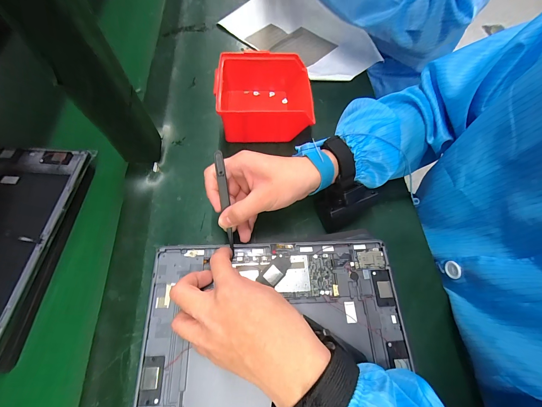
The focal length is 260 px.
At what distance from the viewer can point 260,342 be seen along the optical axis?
0.606ft

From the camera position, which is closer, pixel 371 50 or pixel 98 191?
pixel 98 191

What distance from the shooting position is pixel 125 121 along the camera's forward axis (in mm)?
301

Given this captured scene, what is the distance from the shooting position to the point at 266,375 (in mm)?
180

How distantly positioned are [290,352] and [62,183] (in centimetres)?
34.7

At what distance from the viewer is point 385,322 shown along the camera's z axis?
0.871 ft

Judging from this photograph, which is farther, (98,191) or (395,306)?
(98,191)

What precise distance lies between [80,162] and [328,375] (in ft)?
1.241

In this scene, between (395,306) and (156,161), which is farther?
(156,161)

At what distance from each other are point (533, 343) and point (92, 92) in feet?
1.505

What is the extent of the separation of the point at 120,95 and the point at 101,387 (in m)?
0.296

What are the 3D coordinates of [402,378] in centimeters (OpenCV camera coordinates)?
(10.4, 13.9, 20.5)

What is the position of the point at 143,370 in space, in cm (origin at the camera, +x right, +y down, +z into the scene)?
(-11.7, 15.3, 23.6)

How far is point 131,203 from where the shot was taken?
1.110 feet

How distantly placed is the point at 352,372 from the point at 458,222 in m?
0.249

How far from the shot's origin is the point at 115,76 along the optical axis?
26.3cm

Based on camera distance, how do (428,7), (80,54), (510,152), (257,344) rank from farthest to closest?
(428,7), (510,152), (80,54), (257,344)

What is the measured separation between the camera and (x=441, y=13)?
391mm

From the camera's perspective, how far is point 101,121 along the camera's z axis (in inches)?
11.22

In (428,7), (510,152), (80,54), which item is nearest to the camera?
(80,54)

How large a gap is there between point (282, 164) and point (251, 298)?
13.8cm

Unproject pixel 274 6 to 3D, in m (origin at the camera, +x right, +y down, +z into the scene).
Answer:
(0.009, -0.462, 0.604)

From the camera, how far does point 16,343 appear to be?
0.261 metres
